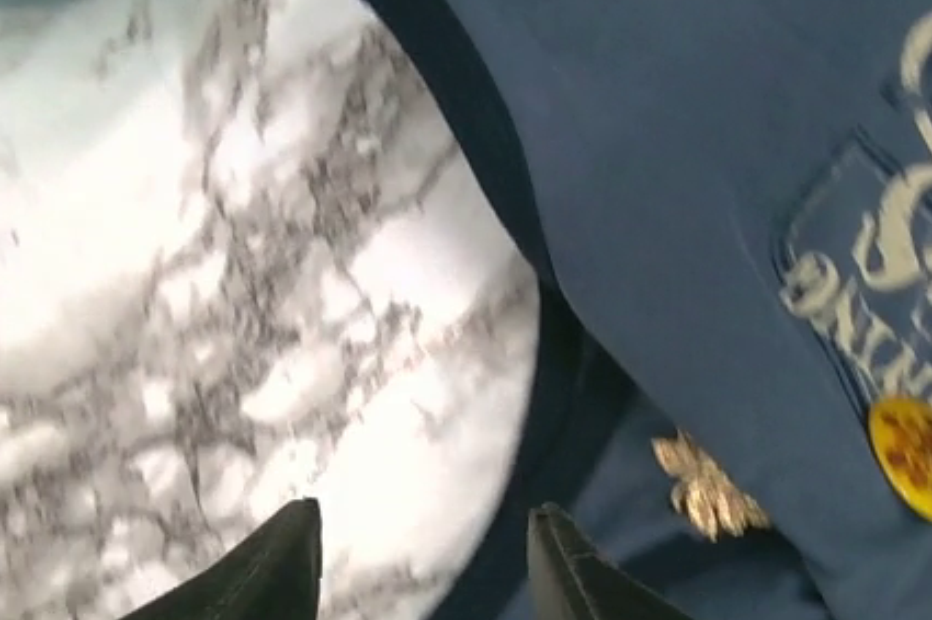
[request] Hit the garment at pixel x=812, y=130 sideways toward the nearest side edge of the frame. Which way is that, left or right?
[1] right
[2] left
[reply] 1
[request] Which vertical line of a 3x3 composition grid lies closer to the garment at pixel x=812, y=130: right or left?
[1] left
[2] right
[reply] 2
